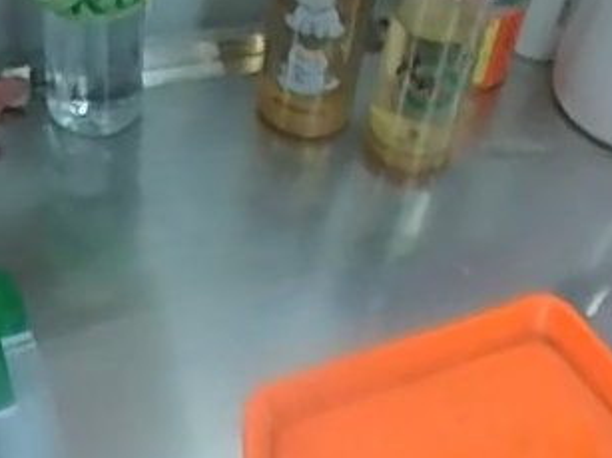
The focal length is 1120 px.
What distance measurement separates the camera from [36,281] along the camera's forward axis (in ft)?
3.25

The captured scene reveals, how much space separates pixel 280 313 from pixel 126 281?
14.5 centimetres

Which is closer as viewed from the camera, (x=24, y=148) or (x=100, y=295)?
(x=24, y=148)

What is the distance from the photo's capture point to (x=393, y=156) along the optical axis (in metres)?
0.86

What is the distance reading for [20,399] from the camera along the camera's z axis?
0.68 meters

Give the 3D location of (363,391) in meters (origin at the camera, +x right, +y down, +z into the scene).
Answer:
(0.027, 0.079, 0.564)

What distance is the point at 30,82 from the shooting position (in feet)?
2.86

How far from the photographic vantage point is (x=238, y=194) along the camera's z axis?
3.011 feet

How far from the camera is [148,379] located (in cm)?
113.9

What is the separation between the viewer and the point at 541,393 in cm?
58.6

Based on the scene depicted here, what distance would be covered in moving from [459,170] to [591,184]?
0.11m

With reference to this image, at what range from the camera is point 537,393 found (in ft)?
1.92

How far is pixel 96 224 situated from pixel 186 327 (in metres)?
0.19

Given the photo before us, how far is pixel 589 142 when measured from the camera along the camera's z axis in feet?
2.99

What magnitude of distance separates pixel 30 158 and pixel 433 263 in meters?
0.36

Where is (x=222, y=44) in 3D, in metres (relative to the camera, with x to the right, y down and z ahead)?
(-0.070, -0.154, 0.926)

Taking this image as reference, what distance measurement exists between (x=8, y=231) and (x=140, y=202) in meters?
0.11

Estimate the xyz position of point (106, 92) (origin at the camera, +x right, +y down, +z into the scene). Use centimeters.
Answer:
(-15.1, -10.3, 83.6)

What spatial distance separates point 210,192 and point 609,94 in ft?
1.04

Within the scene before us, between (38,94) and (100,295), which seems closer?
(38,94)

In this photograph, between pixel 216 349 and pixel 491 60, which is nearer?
pixel 491 60

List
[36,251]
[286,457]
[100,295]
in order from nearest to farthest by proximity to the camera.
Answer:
[286,457] → [36,251] → [100,295]

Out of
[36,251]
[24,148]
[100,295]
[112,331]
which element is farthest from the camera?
[112,331]
